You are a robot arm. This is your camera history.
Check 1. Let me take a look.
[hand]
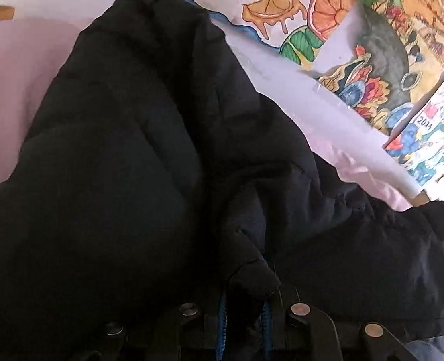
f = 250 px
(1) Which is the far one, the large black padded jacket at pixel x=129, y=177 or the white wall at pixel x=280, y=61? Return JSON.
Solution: {"result": "white wall"}
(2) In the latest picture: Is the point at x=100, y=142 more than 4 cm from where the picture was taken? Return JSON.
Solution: {"result": true}
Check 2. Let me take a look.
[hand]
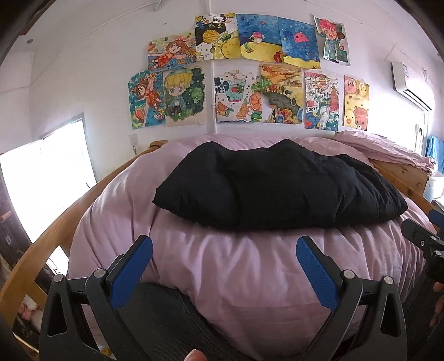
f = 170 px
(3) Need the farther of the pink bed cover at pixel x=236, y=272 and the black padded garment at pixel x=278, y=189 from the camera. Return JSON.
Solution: {"result": "black padded garment"}
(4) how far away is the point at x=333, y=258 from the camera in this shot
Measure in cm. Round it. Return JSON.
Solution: {"result_cm": 21}
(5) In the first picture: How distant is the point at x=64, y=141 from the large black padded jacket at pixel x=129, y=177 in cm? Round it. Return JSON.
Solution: {"result_cm": 4}
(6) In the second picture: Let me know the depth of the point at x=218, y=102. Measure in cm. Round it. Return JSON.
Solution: {"result_cm": 87}
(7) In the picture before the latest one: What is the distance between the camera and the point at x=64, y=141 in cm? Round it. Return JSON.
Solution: {"result_cm": 9}
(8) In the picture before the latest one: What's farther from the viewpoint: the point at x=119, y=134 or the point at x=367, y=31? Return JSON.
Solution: {"result": "point at x=367, y=31"}
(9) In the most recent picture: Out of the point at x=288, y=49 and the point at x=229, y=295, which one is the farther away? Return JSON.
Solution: {"result": "point at x=288, y=49"}
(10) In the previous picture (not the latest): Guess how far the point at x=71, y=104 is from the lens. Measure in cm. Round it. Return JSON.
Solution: {"result_cm": 10}
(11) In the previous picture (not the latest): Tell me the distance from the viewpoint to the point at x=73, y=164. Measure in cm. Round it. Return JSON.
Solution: {"result_cm": 9}
